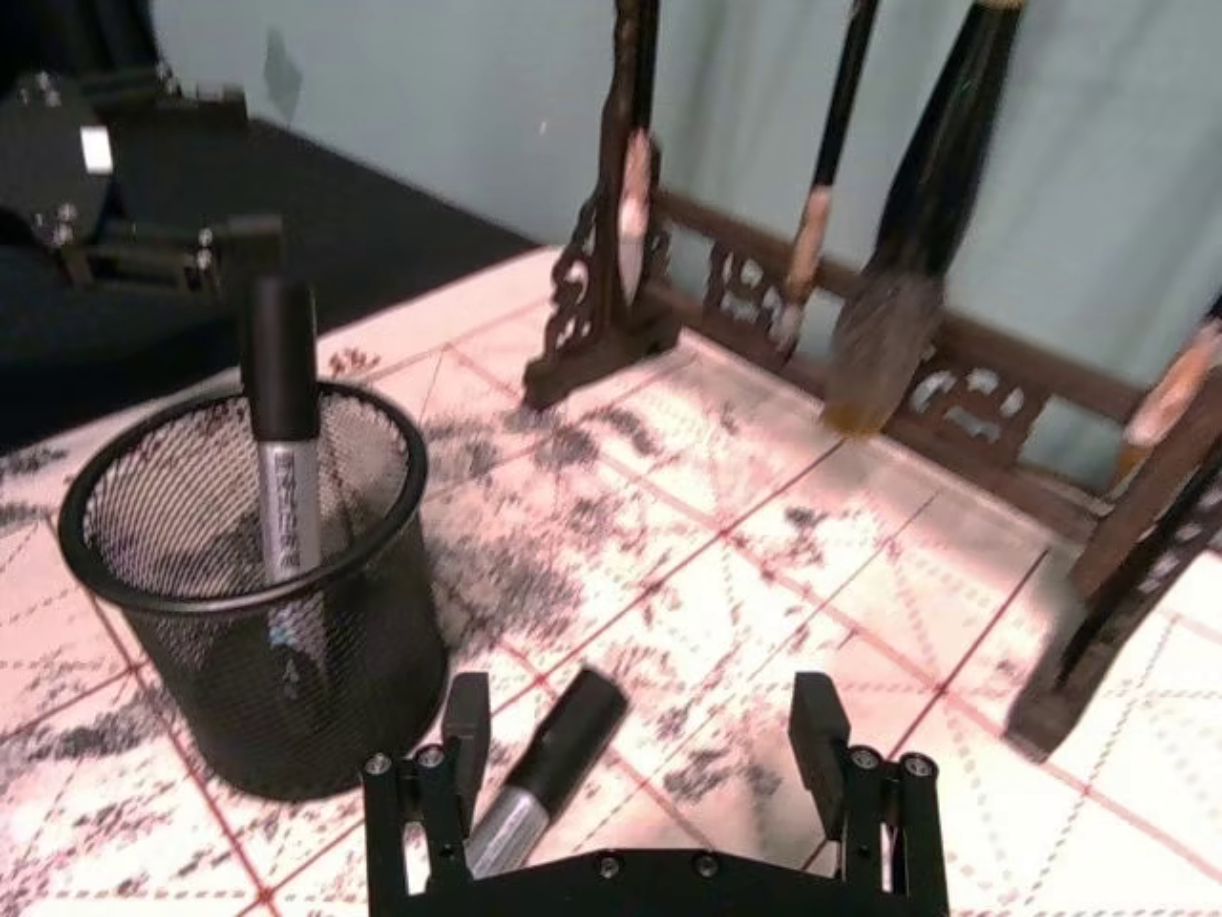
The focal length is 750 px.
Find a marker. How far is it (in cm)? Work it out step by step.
Position in the image: (545, 763)
Edge pixels: (518, 761), (572, 797)
Size in the image = √((572 - 518)² + (797 - 761)²) = 65 px
Real size ≈ 2.0 cm
Depth = focal length · real size / size in the image = 750 · 2.0 / 65 = 23.1 cm
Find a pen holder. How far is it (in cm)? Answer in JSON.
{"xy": [245, 633], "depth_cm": 17.7}
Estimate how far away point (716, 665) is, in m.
0.271
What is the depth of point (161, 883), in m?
0.209
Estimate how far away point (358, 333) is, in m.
0.431
